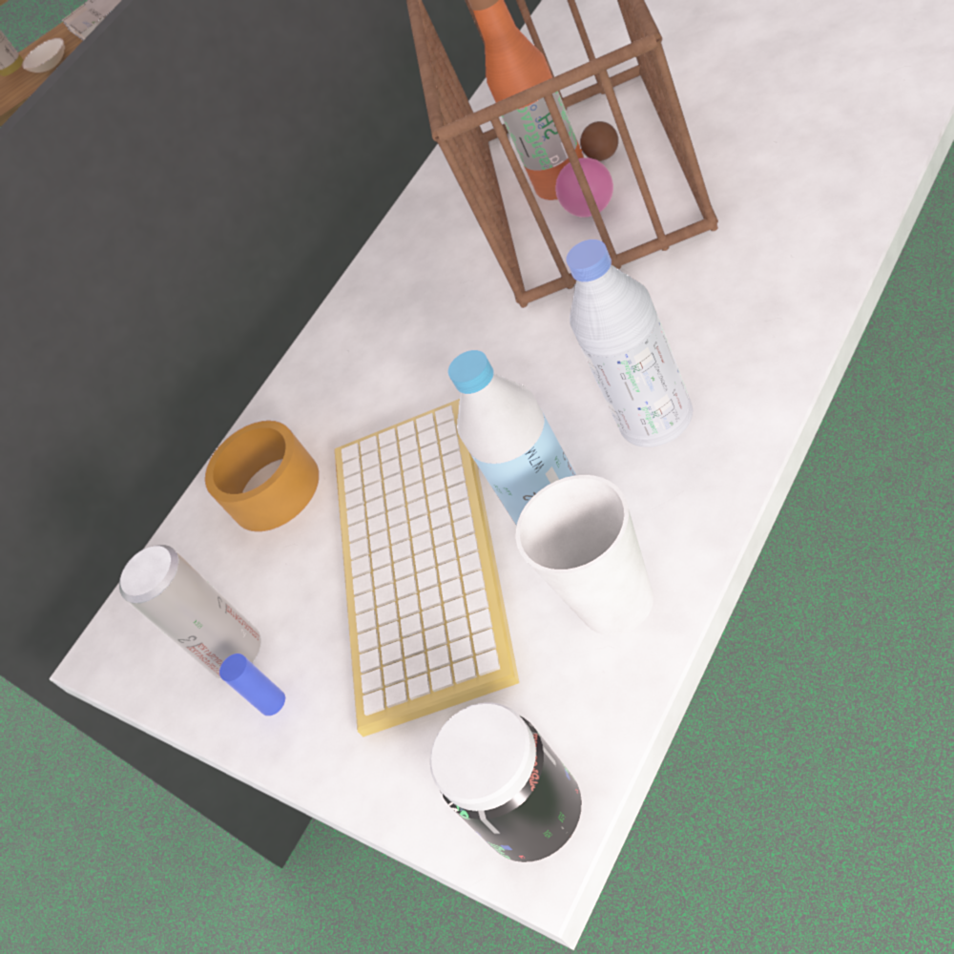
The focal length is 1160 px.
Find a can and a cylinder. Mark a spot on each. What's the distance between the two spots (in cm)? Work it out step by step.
Can: at (187, 608), depth ≈ 90.5 cm
Cylinder: at (252, 684), depth ≈ 90.7 cm
Difference in the image plane ≈ 7.8 cm
Depth difference = 90.7 - 90.5 = 0.2 cm
Total distance = √(difference in the image plane² + depth difference²) = √(7.8² + 0.2²) = 7.8 cm
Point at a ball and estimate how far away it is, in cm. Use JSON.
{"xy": [573, 193], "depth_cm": 112.4}
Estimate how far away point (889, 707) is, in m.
1.41
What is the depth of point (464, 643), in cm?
88.7
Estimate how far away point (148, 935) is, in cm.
161.7
